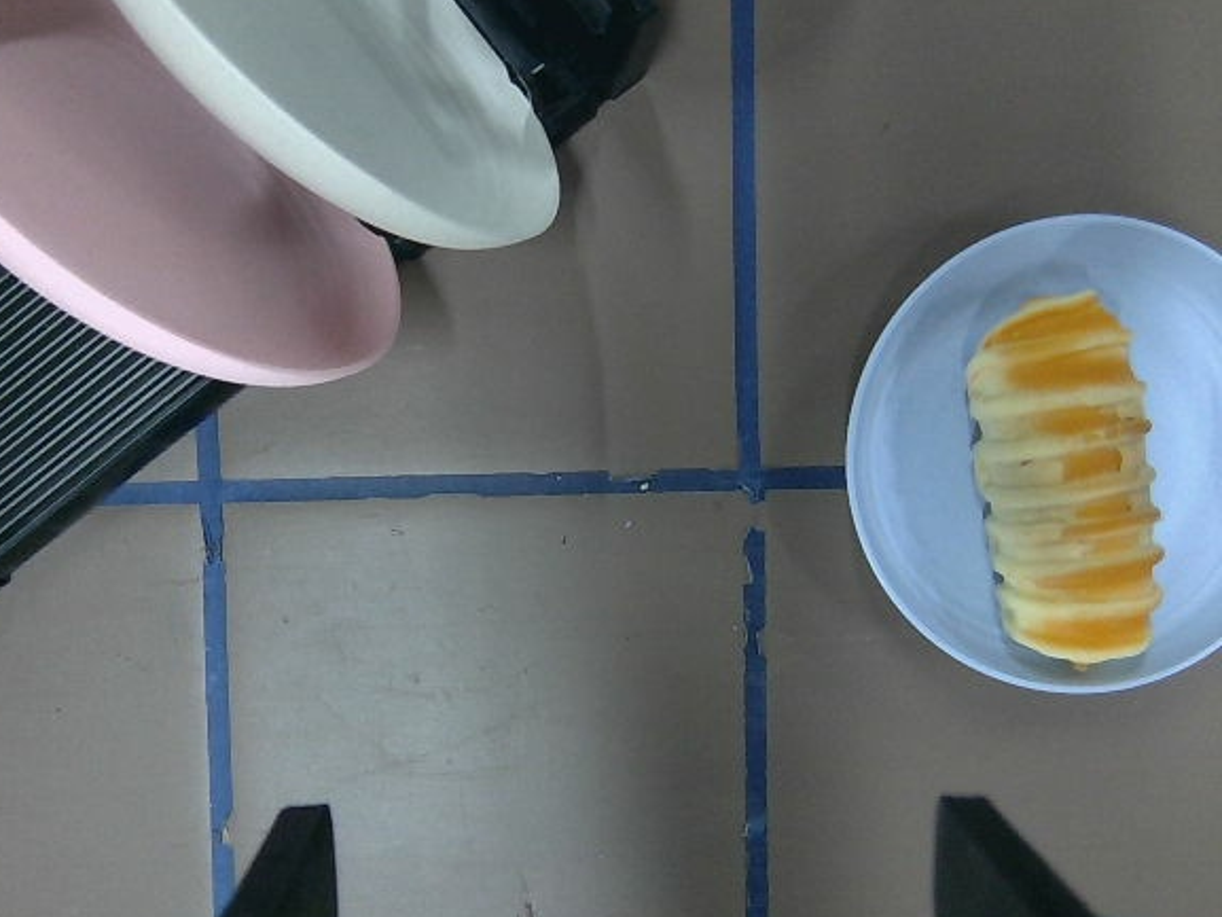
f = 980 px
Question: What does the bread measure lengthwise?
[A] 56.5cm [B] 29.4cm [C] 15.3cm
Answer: C

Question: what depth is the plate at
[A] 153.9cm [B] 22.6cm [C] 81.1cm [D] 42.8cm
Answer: D

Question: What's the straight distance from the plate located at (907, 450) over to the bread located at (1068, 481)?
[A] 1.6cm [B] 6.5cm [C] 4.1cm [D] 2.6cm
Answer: B

